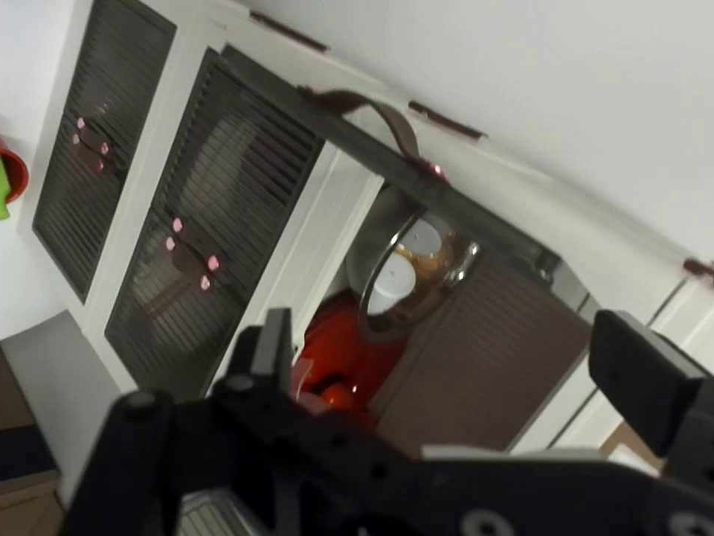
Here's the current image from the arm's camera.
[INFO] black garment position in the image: no black garment in this image
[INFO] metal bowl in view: yep
